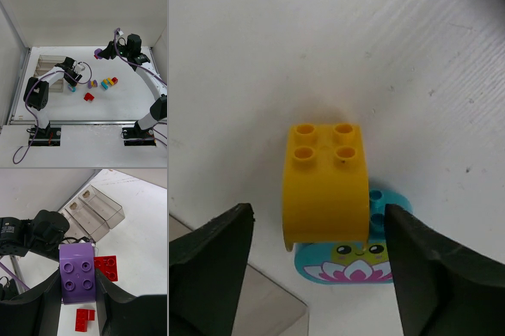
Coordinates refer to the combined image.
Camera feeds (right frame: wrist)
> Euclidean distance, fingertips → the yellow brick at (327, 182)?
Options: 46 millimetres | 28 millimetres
28 millimetres
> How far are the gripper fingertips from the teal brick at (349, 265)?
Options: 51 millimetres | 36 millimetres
36 millimetres
